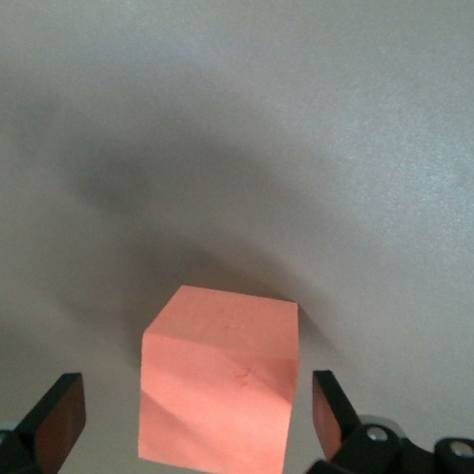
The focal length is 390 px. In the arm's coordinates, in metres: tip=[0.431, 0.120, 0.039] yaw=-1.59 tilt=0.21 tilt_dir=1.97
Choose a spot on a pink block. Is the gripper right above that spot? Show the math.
Pink block: at (220, 349)
Where the gripper would land: (199, 376)
Offset right in the image: about 0.012 m
Offset up in the image: about 0.018 m
Image right, in the arm's axes = (cos(yaw), sin(yaw)) = (cos(-1.59), sin(-1.59)) = (-0.019, -1.000)
Image up, in the arm's axes = (-sin(yaw), cos(yaw)) = (1.000, -0.019)
Move = offset right * image right + offset up * image up = 0.012 * (-0.019, -1.000) + 0.018 * (1.000, -0.019) = (0.018, -0.012) m
New position = tip + move = (0.431, 0.120) + (0.018, -0.012) = (0.449, 0.108) m
Length of the move = sqrt(0.018^2 + (-0.012)^2) = 0.022 m
Lined up (within 0.02 m)? 0.022 >= 0.02, so no
